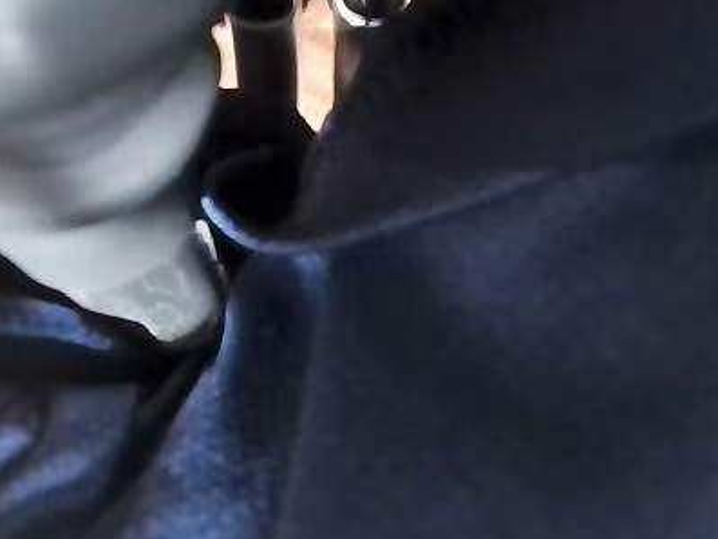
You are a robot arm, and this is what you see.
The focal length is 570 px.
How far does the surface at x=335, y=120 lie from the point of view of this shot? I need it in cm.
Maybe 7.5 cm.
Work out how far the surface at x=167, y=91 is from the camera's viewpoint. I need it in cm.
I'd estimate 6.1 cm.
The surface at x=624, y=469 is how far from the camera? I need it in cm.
Roughly 5.1 cm from the viewpoint.
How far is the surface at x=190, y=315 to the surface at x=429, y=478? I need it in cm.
It comes to 4.2 cm.
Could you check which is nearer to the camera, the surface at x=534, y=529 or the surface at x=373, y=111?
The surface at x=534, y=529 is closest.
